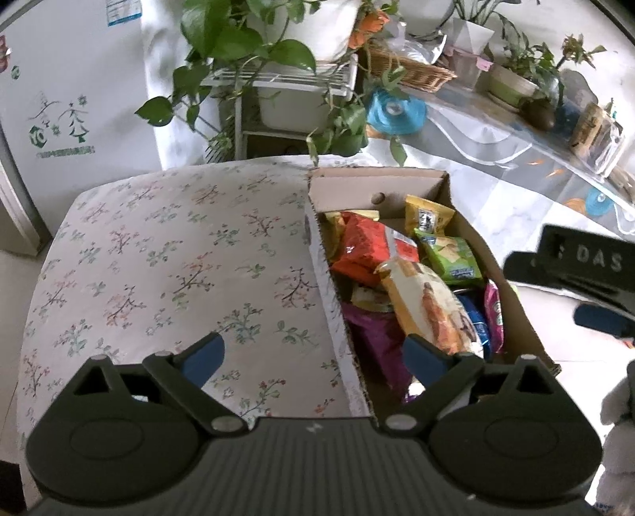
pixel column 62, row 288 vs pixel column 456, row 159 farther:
Pixel column 456, row 159.
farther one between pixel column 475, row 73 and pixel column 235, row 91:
Pixel column 475, row 73.
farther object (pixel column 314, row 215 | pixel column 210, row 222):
Pixel column 210, row 222.
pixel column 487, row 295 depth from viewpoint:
243 mm.
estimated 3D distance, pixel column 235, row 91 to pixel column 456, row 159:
415 mm.
